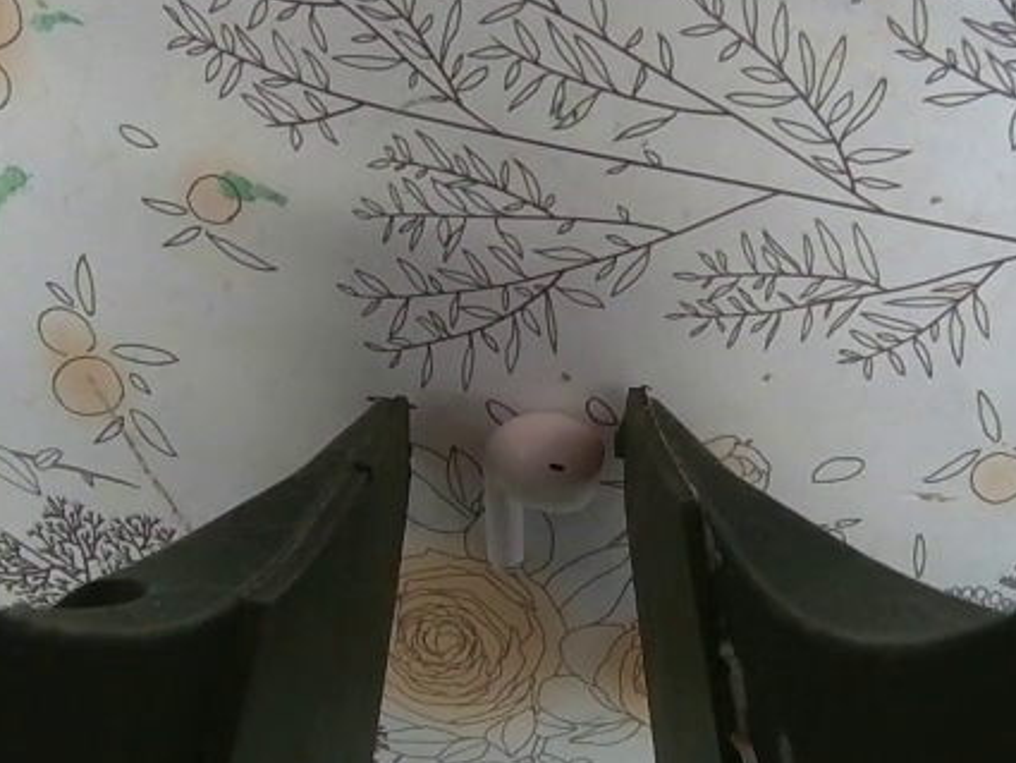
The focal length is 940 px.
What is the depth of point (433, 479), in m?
0.159
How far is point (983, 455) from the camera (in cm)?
14.9
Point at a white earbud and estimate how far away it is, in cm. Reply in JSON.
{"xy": [541, 460], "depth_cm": 15.3}
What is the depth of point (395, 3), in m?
0.133
